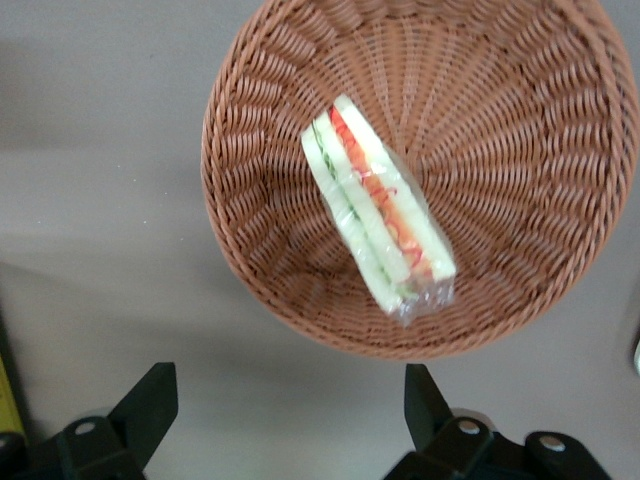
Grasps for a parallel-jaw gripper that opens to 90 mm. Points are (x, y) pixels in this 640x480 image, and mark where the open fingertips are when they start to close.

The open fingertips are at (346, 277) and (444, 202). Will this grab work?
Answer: Yes

